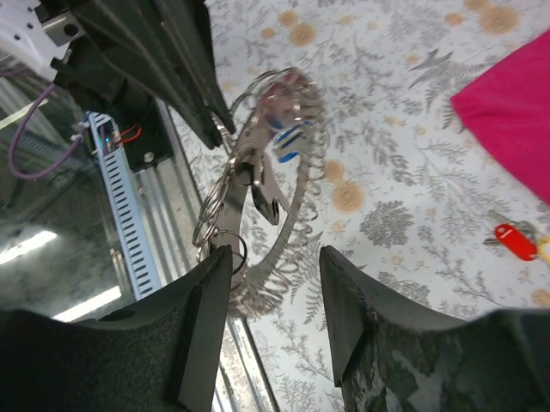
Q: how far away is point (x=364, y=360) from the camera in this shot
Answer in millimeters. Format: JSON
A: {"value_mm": 77}
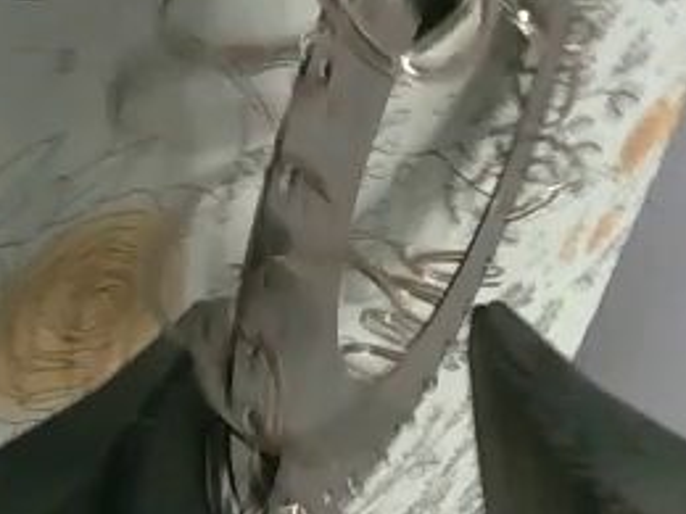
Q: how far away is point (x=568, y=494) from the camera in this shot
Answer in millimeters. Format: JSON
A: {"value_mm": 82}
